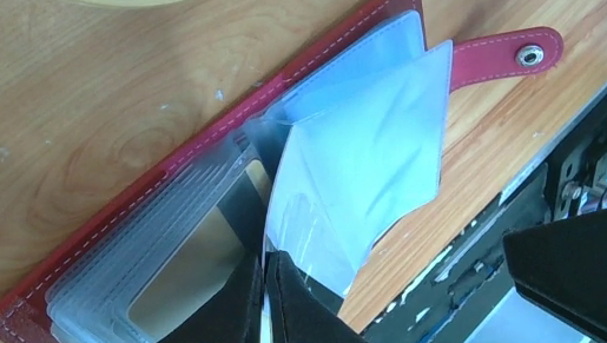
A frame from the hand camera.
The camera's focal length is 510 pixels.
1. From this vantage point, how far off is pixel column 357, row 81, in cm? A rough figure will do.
17 cm
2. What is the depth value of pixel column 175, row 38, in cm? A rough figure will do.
12 cm
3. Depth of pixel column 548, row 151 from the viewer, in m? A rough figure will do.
0.33 m
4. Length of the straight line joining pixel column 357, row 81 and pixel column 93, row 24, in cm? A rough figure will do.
9 cm
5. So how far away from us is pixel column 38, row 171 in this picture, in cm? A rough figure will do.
11 cm
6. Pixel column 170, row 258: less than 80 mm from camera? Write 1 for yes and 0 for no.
0
